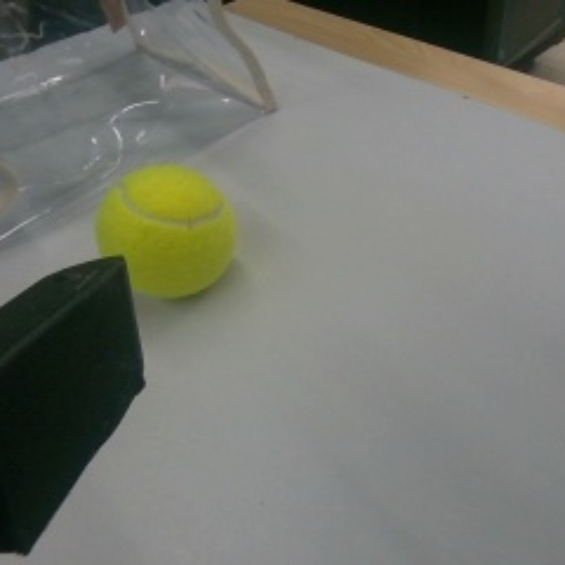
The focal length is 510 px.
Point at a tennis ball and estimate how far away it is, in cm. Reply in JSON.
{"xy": [165, 227], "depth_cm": 22.9}
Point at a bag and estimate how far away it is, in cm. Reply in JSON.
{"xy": [27, 97], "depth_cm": 44.5}
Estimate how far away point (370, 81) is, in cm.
42.4
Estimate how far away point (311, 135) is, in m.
0.372
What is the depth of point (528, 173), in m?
0.328
